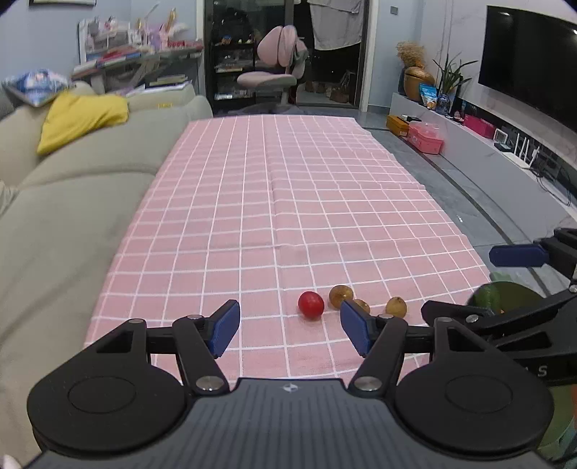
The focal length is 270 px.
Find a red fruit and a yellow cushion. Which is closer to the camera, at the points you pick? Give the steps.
Red fruit: at (311, 305), depth ≈ 28.7 cm
Yellow cushion: at (111, 108), depth ≈ 87.4 cm
Depths: 28.7 < 87.4
Closer: red fruit
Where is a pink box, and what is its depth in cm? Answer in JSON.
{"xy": [425, 137], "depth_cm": 174.9}
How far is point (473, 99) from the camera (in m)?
1.580
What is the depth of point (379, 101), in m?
2.612
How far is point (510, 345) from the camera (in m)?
0.084
